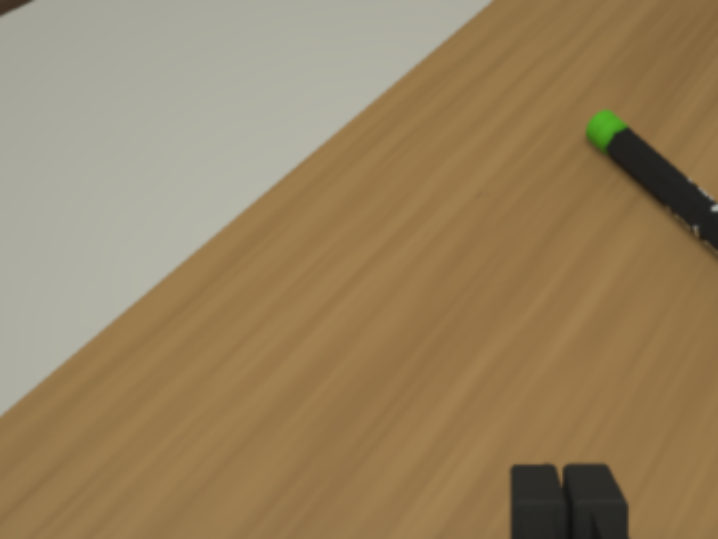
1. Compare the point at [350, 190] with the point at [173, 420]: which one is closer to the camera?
It looks like the point at [173, 420] is nearer.
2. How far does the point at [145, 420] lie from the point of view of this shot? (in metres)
The point at [145, 420] sits about 0.174 meters away.
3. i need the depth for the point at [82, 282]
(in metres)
Somewhere near 0.204 meters.
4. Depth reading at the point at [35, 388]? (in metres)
The depth is 0.182 meters.
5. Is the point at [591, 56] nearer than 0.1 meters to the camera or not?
No
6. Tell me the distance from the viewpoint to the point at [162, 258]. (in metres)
0.208 meters from the camera.
